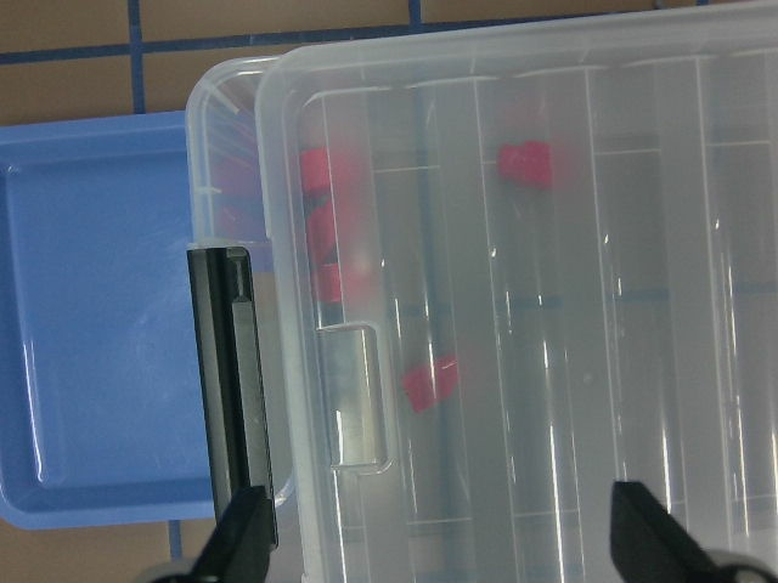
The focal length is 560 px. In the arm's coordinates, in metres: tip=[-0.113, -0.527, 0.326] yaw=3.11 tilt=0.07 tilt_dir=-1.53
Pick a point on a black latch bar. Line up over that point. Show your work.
Black latch bar: at (230, 377)
Going straight down, the gripper lands at: (409, 345)
Offset right in the picture ≈ -0.098 m
Offset up in the picture ≈ 0.009 m (as if seen from straight overhead; perspective puts the point's pixel below the landing spot)
Picture right, in the arm's axes = (cos(yaw), sin(yaw)) = (cos(3.11), sin(3.11)) = (-1.000, 0.032)
Picture up, in the arm's axes = (-sin(yaw), cos(yaw)) = (-0.032, -1.000)
Move = offset right × picture right + offset up × picture up = -0.098 × (-1.000, 0.032) + 0.009 × (-0.032, -1.000) = (0.098, -0.012) m
Target = tip + move = (-0.113, -0.527) + (0.098, -0.012) = (-0.015, -0.539) m
Length of the move = √(0.098² + (-0.012)²) = 0.099 m
Lined up before moving (within 0.02 m)? 0.099 ≥ 0.02, so no
